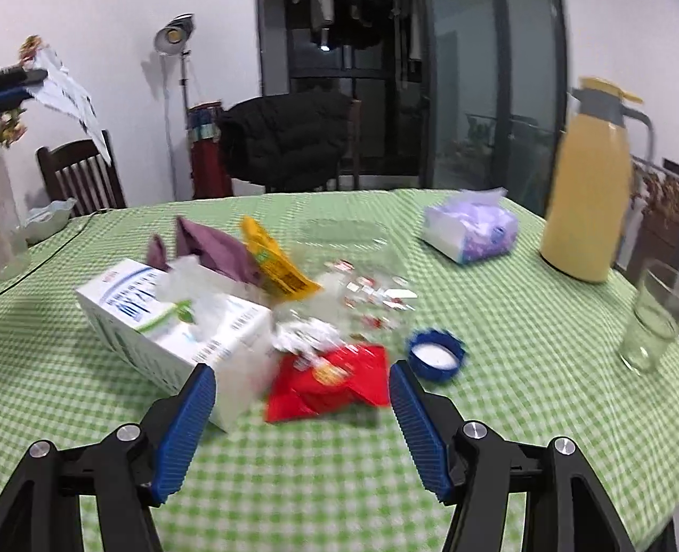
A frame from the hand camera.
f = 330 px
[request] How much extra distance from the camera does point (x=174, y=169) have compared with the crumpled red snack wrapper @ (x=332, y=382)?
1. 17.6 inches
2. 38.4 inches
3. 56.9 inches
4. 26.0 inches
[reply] 3. 56.9 inches
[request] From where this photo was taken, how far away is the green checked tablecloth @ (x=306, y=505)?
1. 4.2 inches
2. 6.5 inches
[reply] 2. 6.5 inches
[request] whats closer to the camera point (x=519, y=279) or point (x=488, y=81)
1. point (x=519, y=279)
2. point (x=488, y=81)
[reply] 1. point (x=519, y=279)
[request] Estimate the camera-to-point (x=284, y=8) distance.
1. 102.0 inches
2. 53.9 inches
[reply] 1. 102.0 inches
